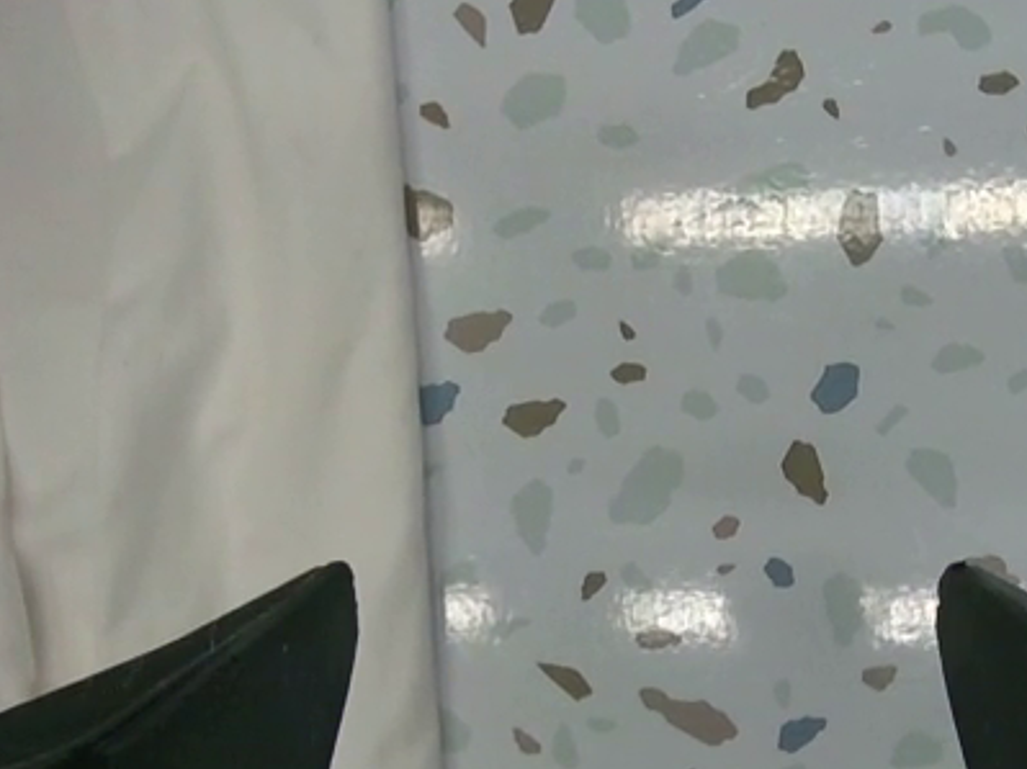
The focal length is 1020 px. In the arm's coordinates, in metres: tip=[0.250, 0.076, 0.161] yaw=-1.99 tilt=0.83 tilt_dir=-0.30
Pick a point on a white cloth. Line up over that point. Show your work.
White cloth: pixel (109, 263)
Spot straight below the gripper: (719, 502)
Offset right in the image ≈ -0.191 m
Offset up in the image ≈ 0.073 m
Image right, in the arm's axes = (cos(yaw), sin(yaw)) = (cos(-1.99), sin(-1.99)) = (-0.407, -0.913)
Image up, in the arm's axes = (-sin(yaw), cos(yaw)) = (0.913, -0.407)
Move = offset right × image right + offset up × image up = -0.191 × (-0.407, -0.913) + 0.073 × (0.913, -0.407) = (0.144, 0.145) m
New position = tip + move = (0.250, 0.076) + (0.144, 0.145) = (0.394, 0.221) m
Distance to move = √(0.144² + 0.145²) = 0.204 m
Lined up before the move (within 0.02 m)? 0.204 ≥ 0.02, so no
